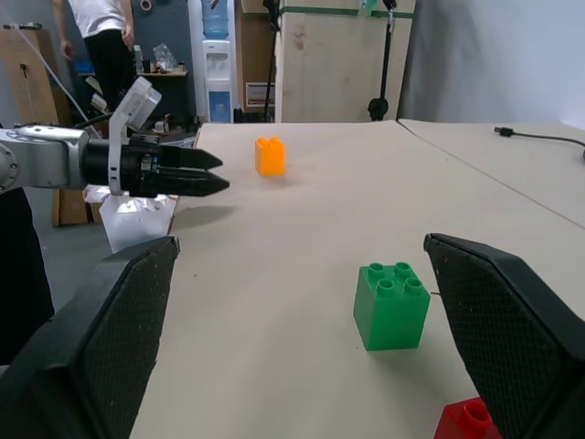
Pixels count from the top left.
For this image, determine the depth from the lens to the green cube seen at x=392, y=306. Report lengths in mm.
195
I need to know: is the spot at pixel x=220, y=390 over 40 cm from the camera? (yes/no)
no
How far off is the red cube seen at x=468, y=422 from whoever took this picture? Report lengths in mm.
127
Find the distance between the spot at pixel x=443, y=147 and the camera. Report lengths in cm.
60.7
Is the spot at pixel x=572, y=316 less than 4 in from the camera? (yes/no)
yes
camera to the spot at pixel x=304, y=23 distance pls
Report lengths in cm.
118.1
